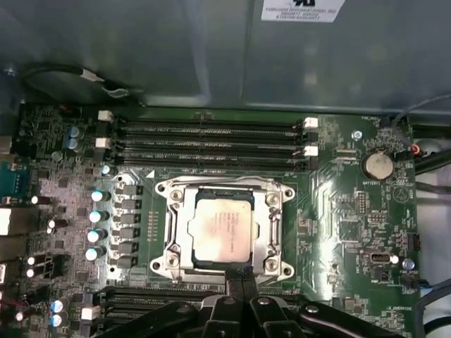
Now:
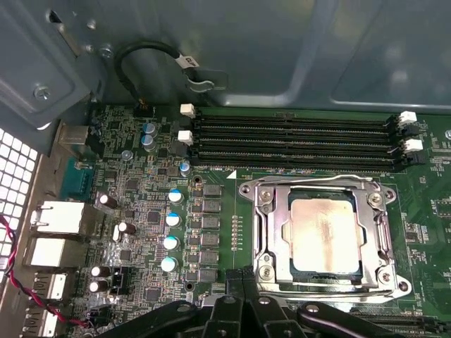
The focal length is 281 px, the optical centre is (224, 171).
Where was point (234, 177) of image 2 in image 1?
[152, 176]
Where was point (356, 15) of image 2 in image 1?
[229, 49]
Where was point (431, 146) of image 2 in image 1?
[336, 147]
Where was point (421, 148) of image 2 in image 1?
[315, 154]
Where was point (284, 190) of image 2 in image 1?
[192, 190]
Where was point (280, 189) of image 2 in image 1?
[189, 189]
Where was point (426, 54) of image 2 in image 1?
[313, 75]
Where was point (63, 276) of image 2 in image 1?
[4, 265]
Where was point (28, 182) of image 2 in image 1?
out of view
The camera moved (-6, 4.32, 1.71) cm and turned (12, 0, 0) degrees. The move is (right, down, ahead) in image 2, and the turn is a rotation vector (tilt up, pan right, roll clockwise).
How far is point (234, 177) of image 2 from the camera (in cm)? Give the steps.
Match in image 1: (152, 176)
Lens distortion: small
Without the rotation = (152, 176) rotated by (-12, 0, 0) degrees = (150, 236)
Shift in x = 150 - 234 = -84 px
Pixels from centre = 150 - 224 = -74 px
Depth = (focal length * move right - pixels from centre * move ahead) / shift = (281 * (-6) - (-74) * 1.71) / (-84) = (-1686 - (-126.54)) / (-84) = -1559.46 / (-84) = 18.6 cm
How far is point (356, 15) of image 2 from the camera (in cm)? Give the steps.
Match in image 1: (229, 49)
Lens distortion: small
Without the rotation = (229, 49) rotated by (-12, 0, 0) degrees = (229, 114)
Shift in x = 229 - 356 = -127 px
Pixels from centre = 229 - 224 = 5 px
Depth = (focal length * move right - pixels from centre * move ahead) / shift = (281 * (-6) - 5 * 1.71) / (-127) = (-1686 - 8.55) / (-127) = -1694.55 / (-127) = 13.3 cm
